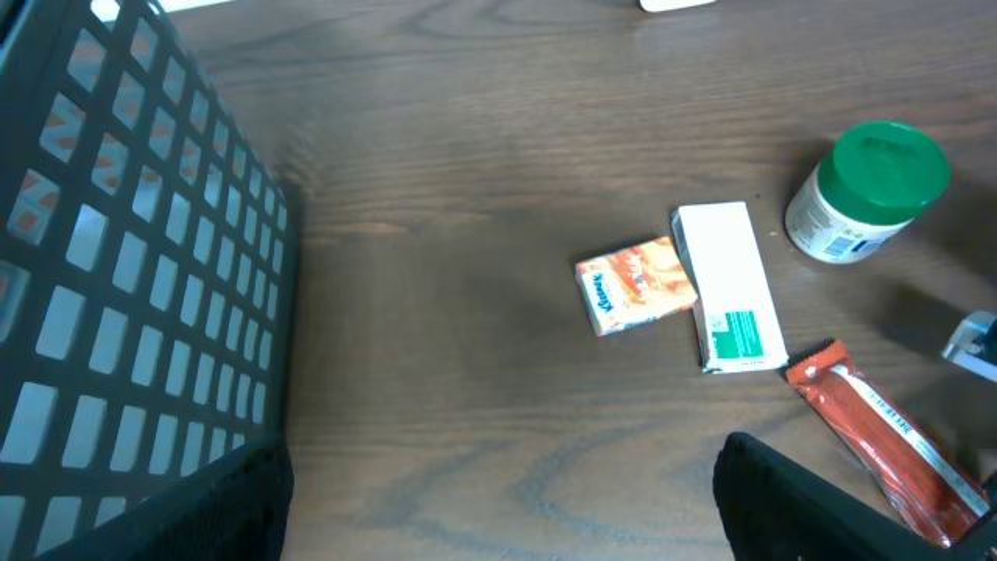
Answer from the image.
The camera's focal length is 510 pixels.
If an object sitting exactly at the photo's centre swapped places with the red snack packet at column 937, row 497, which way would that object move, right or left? Right.
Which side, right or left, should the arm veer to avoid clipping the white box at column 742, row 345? Left.
